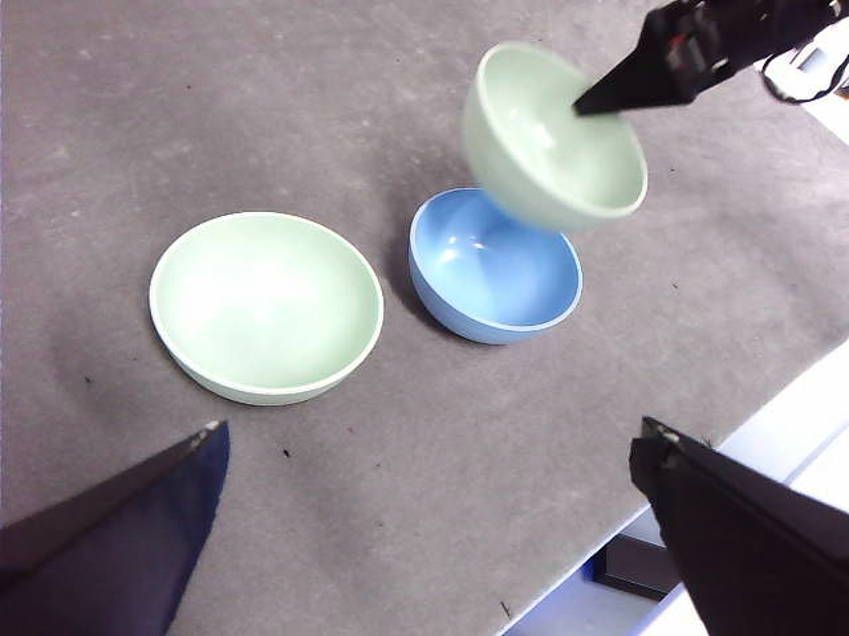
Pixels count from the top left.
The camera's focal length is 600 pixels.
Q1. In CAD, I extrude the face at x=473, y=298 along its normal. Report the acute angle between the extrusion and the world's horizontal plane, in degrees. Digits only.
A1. 88

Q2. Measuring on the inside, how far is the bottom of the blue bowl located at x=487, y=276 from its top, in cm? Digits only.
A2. 5.1

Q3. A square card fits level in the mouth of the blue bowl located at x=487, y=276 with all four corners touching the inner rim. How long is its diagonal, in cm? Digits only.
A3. 12.6

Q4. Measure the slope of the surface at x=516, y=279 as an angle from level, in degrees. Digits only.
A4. 34

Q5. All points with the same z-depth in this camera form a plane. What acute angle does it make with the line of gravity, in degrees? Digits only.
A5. 51

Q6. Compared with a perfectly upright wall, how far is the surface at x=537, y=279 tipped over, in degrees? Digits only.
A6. 37

